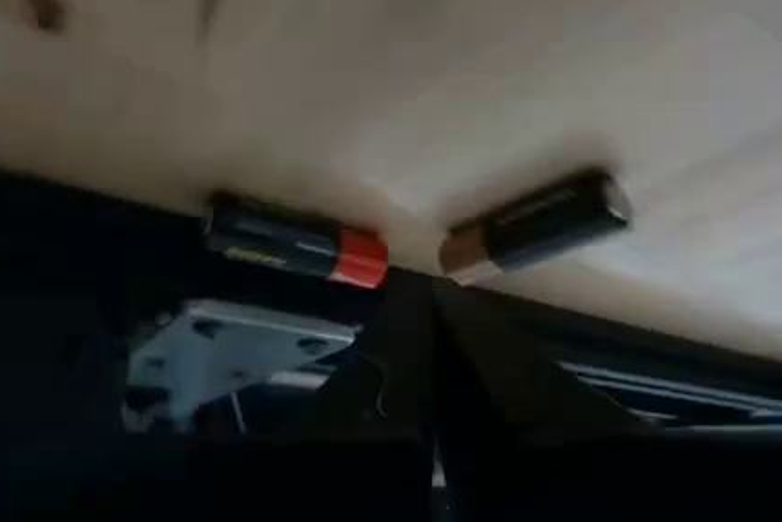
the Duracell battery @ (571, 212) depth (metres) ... 0.13
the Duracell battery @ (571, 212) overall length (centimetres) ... 5
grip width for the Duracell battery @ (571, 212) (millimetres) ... 15
